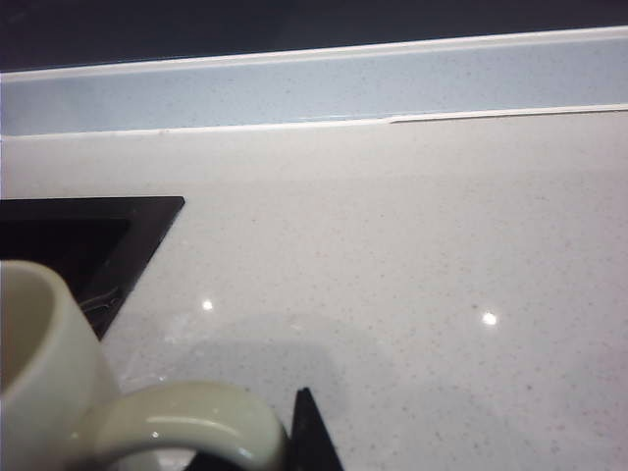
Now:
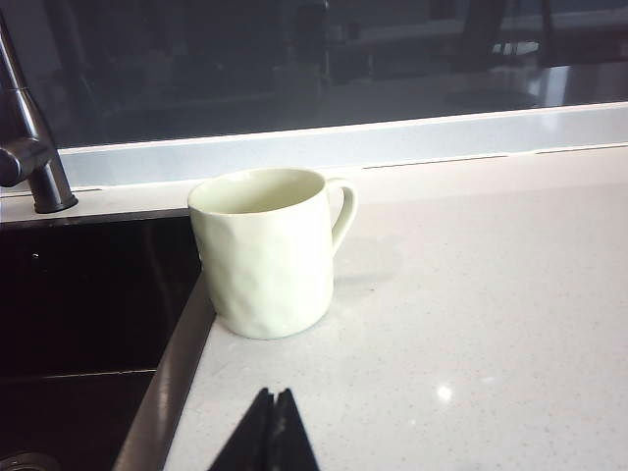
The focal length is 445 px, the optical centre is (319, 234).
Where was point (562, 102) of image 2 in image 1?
out of view
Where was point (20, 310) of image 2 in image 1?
out of view
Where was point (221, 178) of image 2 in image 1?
out of view
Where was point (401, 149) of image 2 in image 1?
[461, 92]
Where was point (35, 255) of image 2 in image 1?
out of view
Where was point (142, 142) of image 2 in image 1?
[47, 69]
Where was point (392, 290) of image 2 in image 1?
out of view
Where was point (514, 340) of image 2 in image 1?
out of view
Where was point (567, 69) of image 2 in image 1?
out of view
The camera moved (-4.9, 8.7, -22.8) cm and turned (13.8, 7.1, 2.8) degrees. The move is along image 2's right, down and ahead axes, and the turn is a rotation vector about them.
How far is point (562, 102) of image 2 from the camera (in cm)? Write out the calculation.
Match in image 1: out of view, so can't triangulate
Depth ≈ 58.9 cm
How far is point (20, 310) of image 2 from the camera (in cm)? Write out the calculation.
Match in image 1: out of view, so can't triangulate
Depth ≈ 52.6 cm
